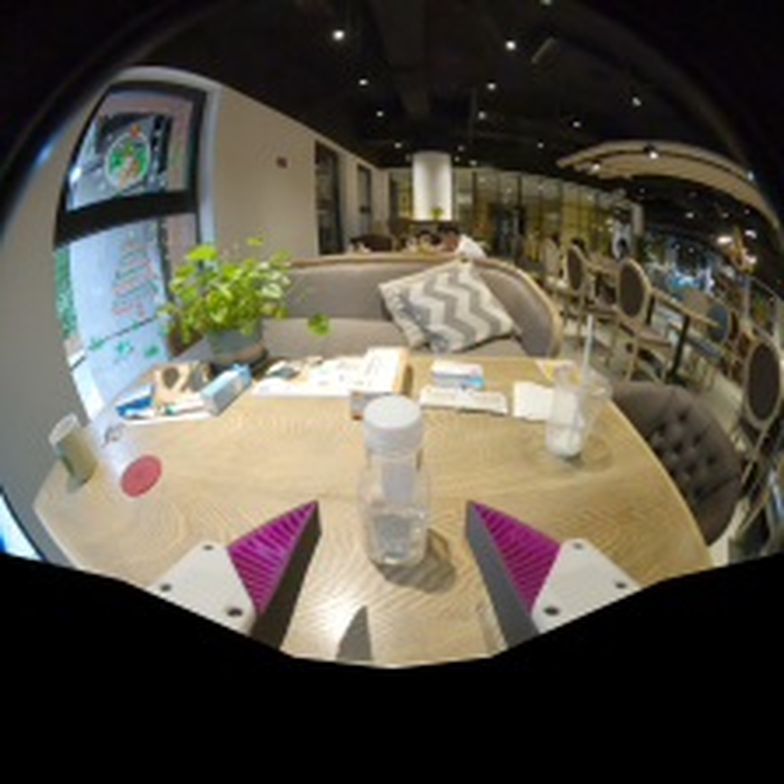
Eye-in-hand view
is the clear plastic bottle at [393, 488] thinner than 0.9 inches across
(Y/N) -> N.
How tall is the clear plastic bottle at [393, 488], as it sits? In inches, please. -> 6.4 inches.
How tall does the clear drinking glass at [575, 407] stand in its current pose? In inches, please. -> 4.1 inches.
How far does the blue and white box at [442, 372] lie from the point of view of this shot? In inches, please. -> 21.5 inches.
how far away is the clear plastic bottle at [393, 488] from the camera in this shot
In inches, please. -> 8.2 inches.
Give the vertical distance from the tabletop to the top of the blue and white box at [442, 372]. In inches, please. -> 0.8 inches.
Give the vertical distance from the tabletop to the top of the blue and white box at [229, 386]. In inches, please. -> 1.5 inches.
